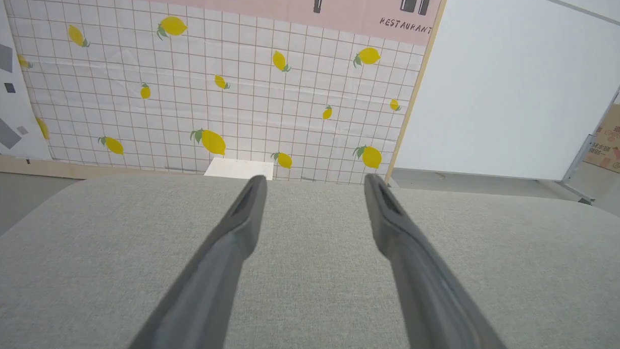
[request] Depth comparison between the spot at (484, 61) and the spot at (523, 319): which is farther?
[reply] spot at (484, 61)
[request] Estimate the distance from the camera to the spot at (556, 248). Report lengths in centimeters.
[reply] 36.2
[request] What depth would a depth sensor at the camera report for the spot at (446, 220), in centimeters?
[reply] 38.6
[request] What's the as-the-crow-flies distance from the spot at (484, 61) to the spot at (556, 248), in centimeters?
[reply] 92.8
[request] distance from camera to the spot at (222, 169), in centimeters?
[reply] 85.4
